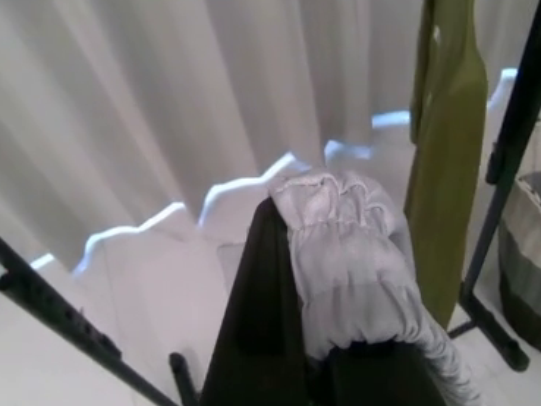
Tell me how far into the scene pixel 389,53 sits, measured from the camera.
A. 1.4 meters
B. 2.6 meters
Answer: A
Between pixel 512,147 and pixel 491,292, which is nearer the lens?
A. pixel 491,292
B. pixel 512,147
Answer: B
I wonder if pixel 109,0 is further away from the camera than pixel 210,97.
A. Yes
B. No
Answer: B
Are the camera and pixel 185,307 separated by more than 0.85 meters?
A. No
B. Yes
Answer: B
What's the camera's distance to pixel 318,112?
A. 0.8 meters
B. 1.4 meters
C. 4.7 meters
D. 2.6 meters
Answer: B
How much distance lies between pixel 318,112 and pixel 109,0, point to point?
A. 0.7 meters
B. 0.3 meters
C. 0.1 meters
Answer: A
